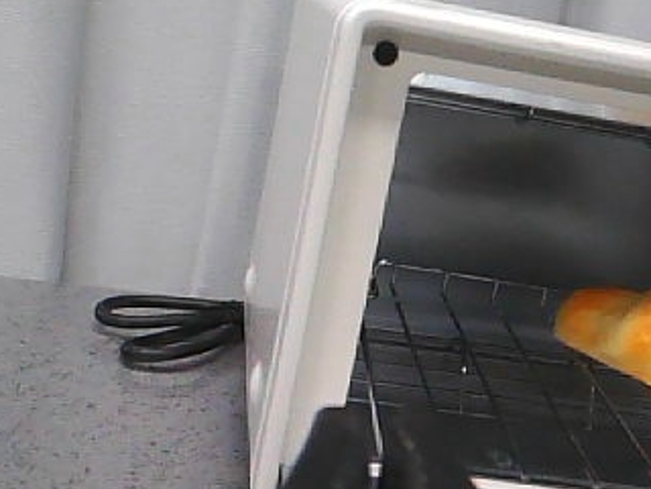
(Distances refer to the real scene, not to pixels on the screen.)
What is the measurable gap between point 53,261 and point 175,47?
15.3 centimetres

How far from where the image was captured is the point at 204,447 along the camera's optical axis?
45.6cm

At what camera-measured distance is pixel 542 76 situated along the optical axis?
328mm

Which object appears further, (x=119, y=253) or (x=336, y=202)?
(x=119, y=253)

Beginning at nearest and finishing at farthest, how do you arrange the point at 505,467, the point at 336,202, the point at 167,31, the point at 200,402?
the point at 336,202 → the point at 505,467 → the point at 200,402 → the point at 167,31

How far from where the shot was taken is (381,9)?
12.35 inches

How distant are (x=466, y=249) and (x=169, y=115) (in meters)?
0.199

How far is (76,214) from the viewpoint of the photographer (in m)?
0.618

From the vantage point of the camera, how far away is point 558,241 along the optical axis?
2.031 feet

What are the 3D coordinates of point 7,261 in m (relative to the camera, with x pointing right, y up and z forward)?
(-0.192, -0.010, 0.618)

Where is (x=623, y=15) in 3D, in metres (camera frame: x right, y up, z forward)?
(0.162, 0.124, 0.529)

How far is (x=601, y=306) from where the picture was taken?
1.381 ft

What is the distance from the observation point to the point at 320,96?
0.332 meters

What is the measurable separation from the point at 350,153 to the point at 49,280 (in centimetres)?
34.7

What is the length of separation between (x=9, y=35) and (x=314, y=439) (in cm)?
52.3

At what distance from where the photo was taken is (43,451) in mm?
433

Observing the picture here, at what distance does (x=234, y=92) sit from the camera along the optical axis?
1.904ft

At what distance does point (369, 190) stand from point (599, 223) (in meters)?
0.322

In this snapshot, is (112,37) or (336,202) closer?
(336,202)

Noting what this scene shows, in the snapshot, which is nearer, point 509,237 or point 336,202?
point 336,202

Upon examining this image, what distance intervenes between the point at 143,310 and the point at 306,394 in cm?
24.5

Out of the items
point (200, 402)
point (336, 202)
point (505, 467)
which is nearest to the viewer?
point (336, 202)

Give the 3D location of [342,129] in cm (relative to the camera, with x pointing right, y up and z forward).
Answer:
(0.6, 3.8, 32.7)
